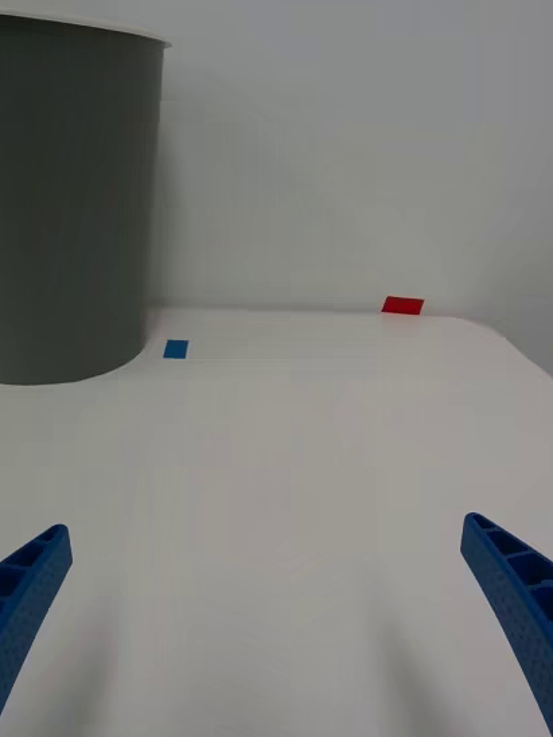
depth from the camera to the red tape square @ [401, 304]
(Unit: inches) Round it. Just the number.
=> 23
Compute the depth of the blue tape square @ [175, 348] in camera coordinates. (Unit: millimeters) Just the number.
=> 461
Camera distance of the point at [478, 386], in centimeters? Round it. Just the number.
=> 45
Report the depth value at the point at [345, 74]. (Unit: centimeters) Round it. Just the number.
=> 47
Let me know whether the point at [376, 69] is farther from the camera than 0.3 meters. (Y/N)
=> Y.
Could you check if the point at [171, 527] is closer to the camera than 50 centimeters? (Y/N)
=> Y.
